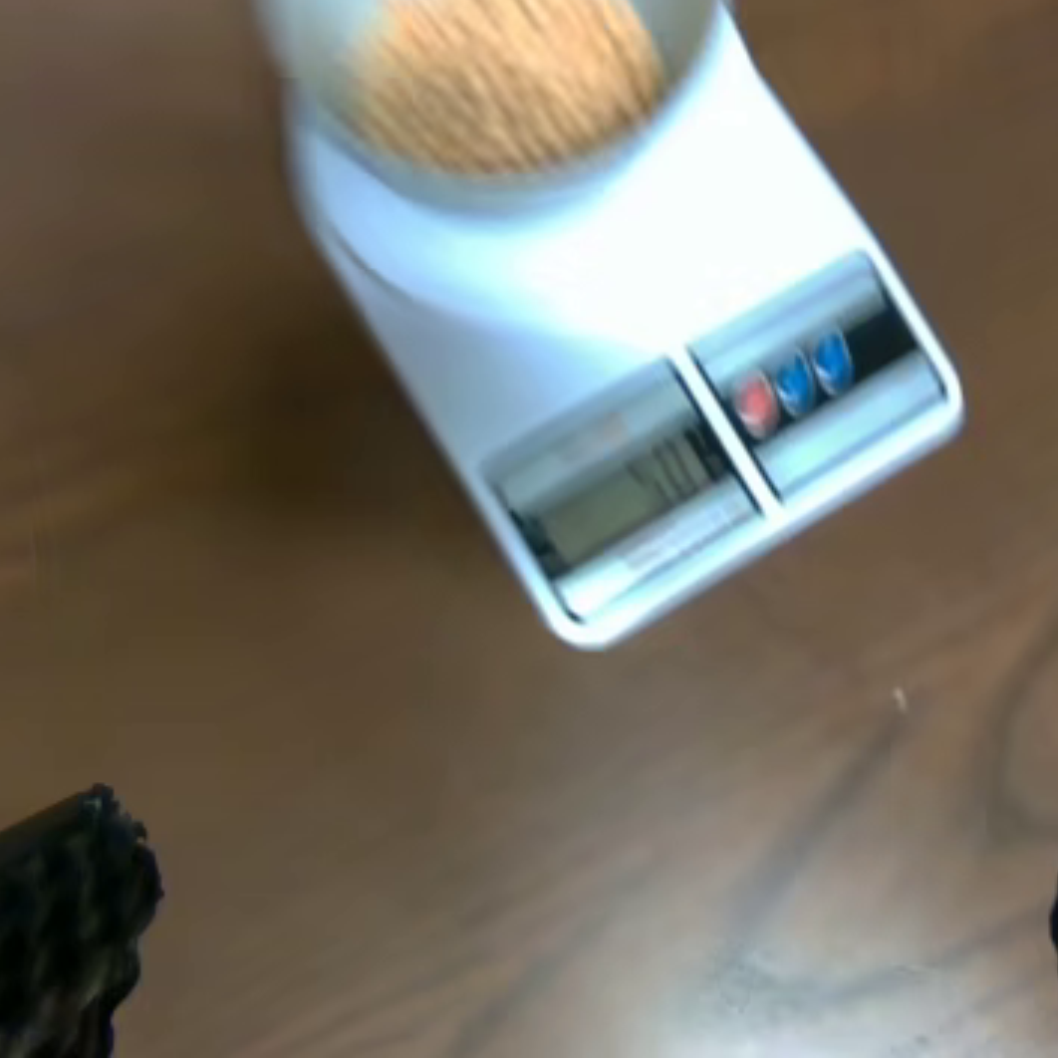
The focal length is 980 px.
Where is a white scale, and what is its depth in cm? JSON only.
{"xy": [659, 345], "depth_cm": 30.0}
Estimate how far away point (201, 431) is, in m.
0.310
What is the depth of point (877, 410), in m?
0.306
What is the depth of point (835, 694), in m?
0.303
